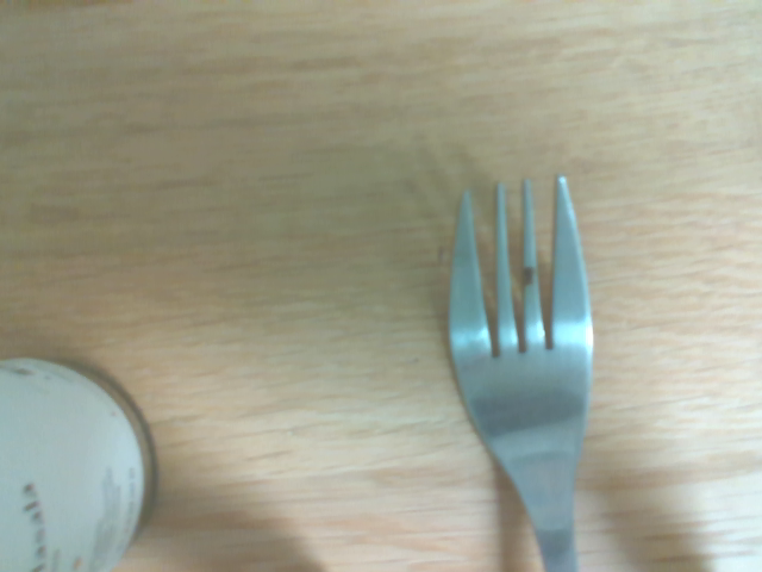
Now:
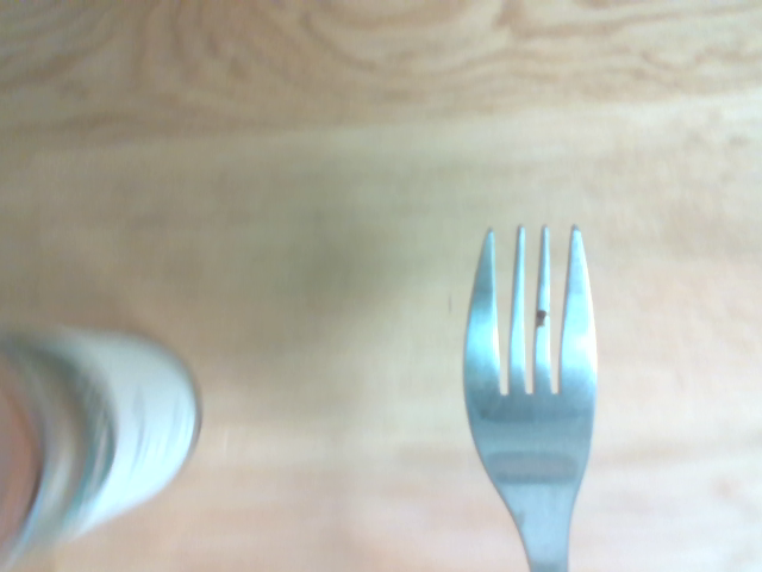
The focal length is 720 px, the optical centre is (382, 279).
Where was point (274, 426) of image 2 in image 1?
[196, 435]
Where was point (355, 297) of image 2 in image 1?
[302, 254]
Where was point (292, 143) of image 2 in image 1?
[202, 34]
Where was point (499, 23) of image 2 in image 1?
out of view
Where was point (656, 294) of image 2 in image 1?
[723, 238]
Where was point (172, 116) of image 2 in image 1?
[27, 0]
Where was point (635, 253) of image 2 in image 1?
[693, 180]
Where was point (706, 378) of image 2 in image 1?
out of view
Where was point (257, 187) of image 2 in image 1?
[155, 101]
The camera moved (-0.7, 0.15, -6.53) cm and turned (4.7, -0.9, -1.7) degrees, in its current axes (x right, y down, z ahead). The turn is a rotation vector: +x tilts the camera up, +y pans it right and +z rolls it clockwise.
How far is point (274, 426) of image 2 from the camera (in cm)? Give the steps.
Same point in image 1: (196, 435)
Lens distortion: small
Without the rotation = (196, 435) rotated by (-4.7, 0.9, 1.7) degrees = (199, 492)
Disparity in x = 199 − 274 = -75 px
Pixels from centre = 199 − 382 = -183 px
Depth = (focal length × move right − pixels from centre × move ahead) / disparity = (720 × (-0.7) − (-183) × (-6.53)) / (-75) = (-504 − 1194.99) / (-75) = -1698.99 / (-75) = 22.7 cm
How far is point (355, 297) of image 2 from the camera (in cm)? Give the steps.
Same point in image 1: (302, 254)
Lens distortion: small
Without the rotation = (302, 254) rotated by (-4.7, 0.9, 1.7) degrees = (313, 311)
Disparity in x = 313 − 355 = -42 px
Pixels from centre = 313 − 382 = -69 px
Depth = (focal length × move right − pixels from centre × move ahead) / disparity = (720 × (-0.7) − (-69) × (-6.53)) / (-42) = (-504 − 450.57) / (-42) = -954.57 / (-42) = 22.7 cm
